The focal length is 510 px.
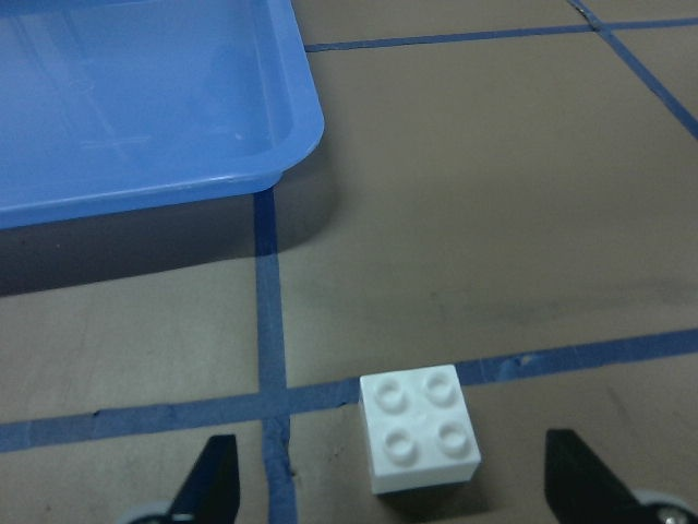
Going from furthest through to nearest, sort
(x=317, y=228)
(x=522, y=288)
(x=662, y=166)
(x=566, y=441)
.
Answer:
(x=662, y=166)
(x=317, y=228)
(x=522, y=288)
(x=566, y=441)

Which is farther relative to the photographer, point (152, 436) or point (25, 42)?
point (25, 42)

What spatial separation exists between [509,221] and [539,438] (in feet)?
0.336

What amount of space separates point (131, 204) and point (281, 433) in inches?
4.71

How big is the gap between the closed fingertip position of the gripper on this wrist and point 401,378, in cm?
2.1

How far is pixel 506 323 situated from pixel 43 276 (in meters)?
0.195

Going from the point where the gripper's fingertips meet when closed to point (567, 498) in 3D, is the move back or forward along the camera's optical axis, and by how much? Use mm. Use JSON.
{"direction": "back", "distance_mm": 29}

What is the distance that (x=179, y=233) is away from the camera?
9.14 inches

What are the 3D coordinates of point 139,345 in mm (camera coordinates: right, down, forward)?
(-82, 32, 196)

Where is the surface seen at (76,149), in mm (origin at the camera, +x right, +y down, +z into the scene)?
(-147, -61, 272)

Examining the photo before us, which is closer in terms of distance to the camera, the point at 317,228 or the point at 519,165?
the point at 317,228

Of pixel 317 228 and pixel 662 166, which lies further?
pixel 662 166

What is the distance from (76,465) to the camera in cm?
16.7

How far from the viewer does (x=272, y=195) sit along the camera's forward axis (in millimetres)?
248

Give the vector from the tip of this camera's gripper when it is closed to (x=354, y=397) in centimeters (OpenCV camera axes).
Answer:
(-1.0, -0.9, 2.2)

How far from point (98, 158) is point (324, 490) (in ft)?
0.678

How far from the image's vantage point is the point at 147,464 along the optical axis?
0.167m

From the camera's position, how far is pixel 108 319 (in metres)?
0.203

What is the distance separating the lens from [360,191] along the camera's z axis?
0.819 feet

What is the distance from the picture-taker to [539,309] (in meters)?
0.205

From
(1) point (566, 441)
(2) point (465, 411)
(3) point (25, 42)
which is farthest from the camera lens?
(3) point (25, 42)

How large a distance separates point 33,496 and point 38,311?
2.96 inches

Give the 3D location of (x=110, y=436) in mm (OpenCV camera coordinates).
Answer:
(-82, 60, 173)

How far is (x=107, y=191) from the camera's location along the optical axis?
202mm

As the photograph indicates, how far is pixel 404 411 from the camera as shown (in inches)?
6.20

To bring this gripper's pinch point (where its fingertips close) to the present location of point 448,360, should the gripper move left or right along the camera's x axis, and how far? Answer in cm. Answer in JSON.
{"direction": "right", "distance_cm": 2.5}

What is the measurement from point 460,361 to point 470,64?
21.5 cm
